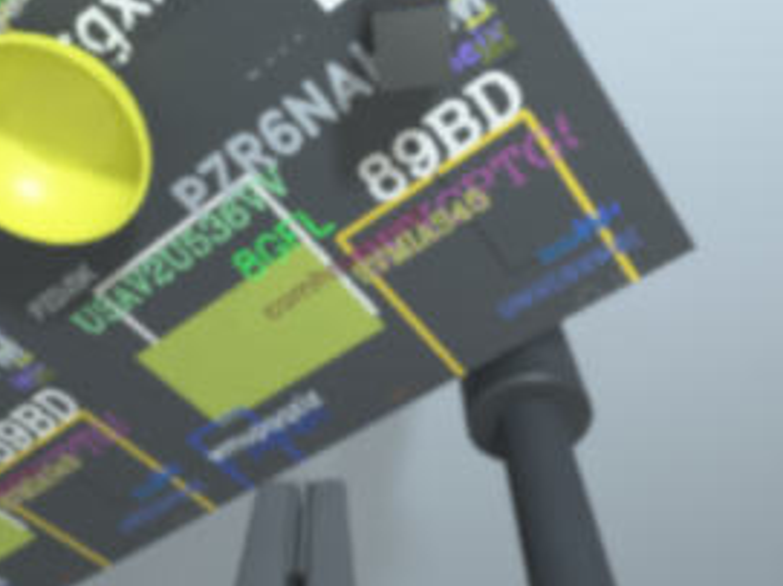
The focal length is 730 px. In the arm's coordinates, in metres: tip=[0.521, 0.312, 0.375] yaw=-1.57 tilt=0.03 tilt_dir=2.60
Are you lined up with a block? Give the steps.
Block: pixel (411, 38)
Where the gripper would land: (341, 34)
Offset right in the image ~ 0.034 m
Offset up in the image ~ 0.007 m
Image right, in the arm's axes = (cos(yaw), sin(yaw)) = (cos(-1.57), sin(-1.57)) = (0.001, -1.000)
Image up, in the arm's axes = (-sin(yaw), cos(yaw)) = (1.000, 0.001)
Move = offset right * image right + offset up * image up = 0.034 * (0.001, -1.000) + 0.007 * (1.000, 0.001) = (0.007, -0.034) m
Target = tip + move = (0.521, 0.312) + (0.007, -0.034) = (0.528, 0.278) m
Distance to move = sqrt(0.007**2 + (-0.034)**2) = 0.035 m
Lined up (within 0.02 m)? 0.035 >= 0.02, so no
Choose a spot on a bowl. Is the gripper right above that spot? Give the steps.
Bowl: pixel (39, 137)
Where the gripper would land: (341, 34)
Offset right in the image ~ -0.173 m
Offset up in the image ~ -0.052 m
Image right, in the arm's axes = (cos(yaw), sin(yaw)) = (cos(-1.57), sin(-1.57)) = (0.001, -1.000)
Image up, in the arm's axes = (-sin(yaw), cos(yaw)) = (1.000, 0.001)
Move = offset right * image right + offset up * image up = -0.173 * (0.001, -1.000) + (-0.052) * (1.000, 0.001) = (-0.052, 0.173) m
Target = tip + move = (0.521, 0.312) + (-0.052, 0.173) = (0.469, 0.485) m
Distance to move = sqrt((-0.052)**2 + 0.173**2) = 0.181 m
Lined up (within 0.02 m)? 0.181 >= 0.02, so no
